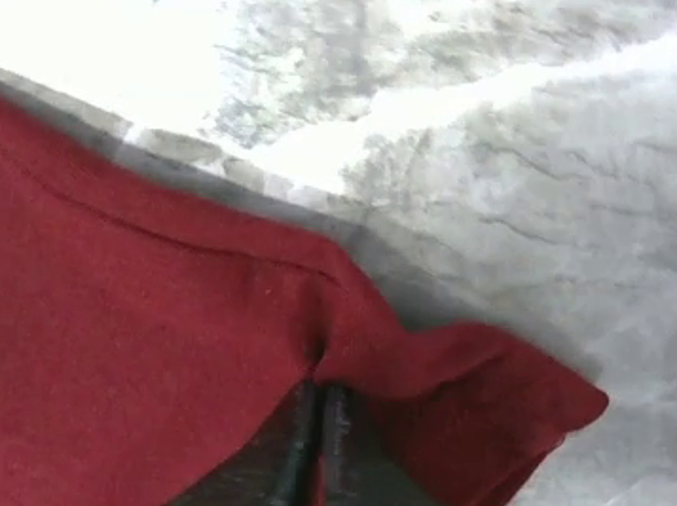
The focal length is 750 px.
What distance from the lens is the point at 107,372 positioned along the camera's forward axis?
0.153m

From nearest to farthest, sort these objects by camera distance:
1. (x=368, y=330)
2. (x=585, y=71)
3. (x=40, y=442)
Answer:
(x=585, y=71) → (x=368, y=330) → (x=40, y=442)

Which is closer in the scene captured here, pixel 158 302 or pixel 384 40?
pixel 384 40

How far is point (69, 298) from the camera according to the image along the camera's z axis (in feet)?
0.477

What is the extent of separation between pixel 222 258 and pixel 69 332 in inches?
1.54

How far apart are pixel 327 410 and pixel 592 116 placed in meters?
0.064

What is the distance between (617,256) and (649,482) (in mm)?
54

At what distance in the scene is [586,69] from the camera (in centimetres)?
11.2

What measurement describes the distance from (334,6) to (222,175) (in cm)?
3.4

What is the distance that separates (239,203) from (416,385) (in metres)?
0.046

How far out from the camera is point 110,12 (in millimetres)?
120

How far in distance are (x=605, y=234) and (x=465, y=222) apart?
0.076 ft

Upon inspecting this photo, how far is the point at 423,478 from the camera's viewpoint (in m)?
0.148

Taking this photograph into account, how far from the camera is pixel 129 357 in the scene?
150mm

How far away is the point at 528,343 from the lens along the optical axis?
0.436 ft

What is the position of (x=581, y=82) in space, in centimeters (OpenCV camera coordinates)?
(3.6, -2.6, 11.3)

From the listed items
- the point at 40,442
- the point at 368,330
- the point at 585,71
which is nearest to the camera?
the point at 585,71

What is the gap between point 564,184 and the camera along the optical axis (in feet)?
0.398

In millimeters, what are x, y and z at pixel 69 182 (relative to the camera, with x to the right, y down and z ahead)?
(-47, -12, 131)

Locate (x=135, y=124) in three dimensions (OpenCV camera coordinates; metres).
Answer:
(-0.034, -0.022, 0.128)

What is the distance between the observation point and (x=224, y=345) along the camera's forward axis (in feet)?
0.473

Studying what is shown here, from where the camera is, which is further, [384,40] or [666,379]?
[666,379]

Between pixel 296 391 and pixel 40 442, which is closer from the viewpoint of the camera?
pixel 296 391
